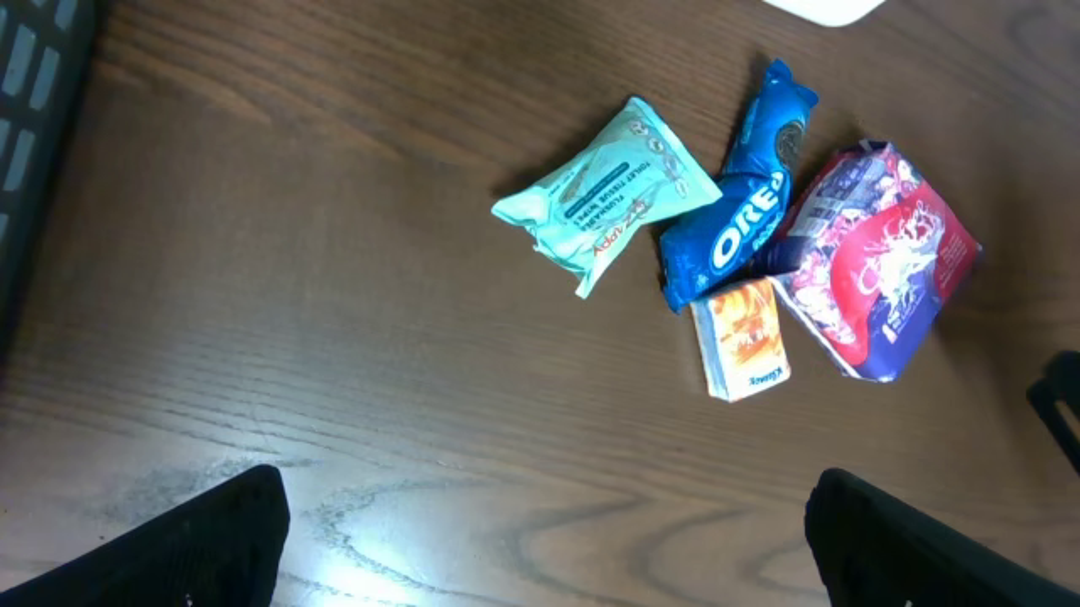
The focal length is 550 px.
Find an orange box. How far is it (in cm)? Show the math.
Pixel: (745, 356)
Endpoints: (730, 289), (752, 392)
Size in the image = sqrt((752 - 730)**2 + (392 - 289)**2) = 105 px
Real size ~ 7.1 cm
Depth = focal length * real size / size in the image = 550 * 7.1 / 105 = 37.2 cm
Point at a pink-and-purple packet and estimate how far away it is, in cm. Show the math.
Pixel: (868, 262)
Endpoints: (807, 325), (937, 195)
Size in the image = sqrt((937 - 807)**2 + (325 - 195)**2) = 184 px
Real size ~ 12.9 cm
Depth = focal length * real size / size in the image = 550 * 12.9 / 184 = 38.6 cm
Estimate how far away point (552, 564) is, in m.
0.36
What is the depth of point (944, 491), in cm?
46.6
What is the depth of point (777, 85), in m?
0.36
